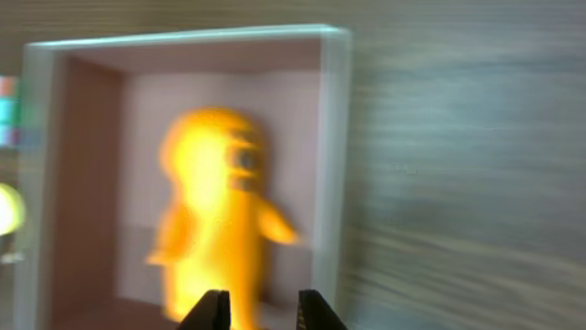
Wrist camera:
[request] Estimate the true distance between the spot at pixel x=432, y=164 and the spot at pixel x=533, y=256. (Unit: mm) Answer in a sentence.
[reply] A straight line from the spot at pixel x=432, y=164 to the spot at pixel x=533, y=256 would be 77 mm long.
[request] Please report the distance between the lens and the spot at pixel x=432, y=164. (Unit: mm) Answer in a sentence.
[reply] The z-distance from the camera to the spot at pixel x=432, y=164 is 264 mm.
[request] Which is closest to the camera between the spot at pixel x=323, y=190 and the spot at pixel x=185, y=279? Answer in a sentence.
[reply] Depth-wise, of the spot at pixel x=323, y=190 and the spot at pixel x=185, y=279, the nearer is the spot at pixel x=185, y=279.
